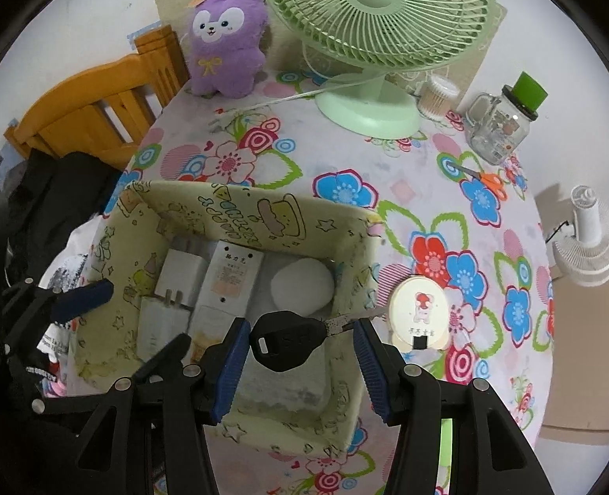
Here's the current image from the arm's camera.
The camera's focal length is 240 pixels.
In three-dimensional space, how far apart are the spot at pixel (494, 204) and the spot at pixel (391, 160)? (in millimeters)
184 millimetres
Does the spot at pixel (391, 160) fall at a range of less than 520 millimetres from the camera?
yep
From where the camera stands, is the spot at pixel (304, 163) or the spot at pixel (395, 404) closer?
the spot at pixel (395, 404)
